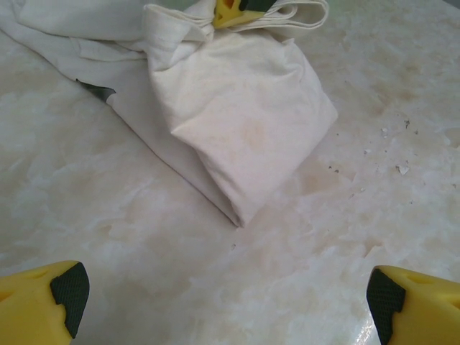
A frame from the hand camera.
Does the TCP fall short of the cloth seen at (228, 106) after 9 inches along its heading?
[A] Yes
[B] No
B
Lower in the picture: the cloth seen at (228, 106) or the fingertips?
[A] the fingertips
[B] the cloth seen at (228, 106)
A
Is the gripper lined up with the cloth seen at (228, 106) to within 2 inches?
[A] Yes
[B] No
A
